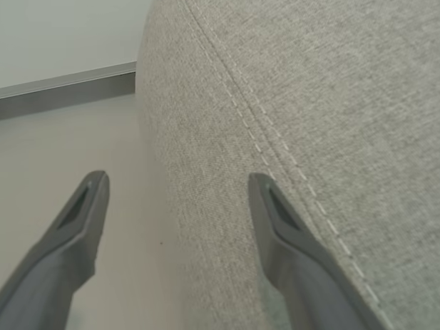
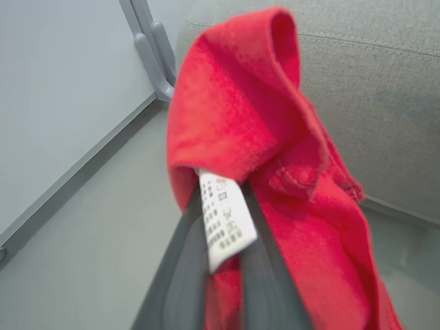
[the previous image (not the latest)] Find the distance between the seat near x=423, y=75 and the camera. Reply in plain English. Estimated at 0.121 meters.
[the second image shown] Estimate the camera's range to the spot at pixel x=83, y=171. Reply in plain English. About 0.621 meters.
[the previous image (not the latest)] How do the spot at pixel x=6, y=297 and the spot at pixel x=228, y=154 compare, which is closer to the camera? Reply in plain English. The spot at pixel x=6, y=297 is nearer the lens.
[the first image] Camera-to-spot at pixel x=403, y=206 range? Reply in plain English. Estimated at 0.100 meters.
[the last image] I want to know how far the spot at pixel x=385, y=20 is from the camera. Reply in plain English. Estimated at 0.236 meters.
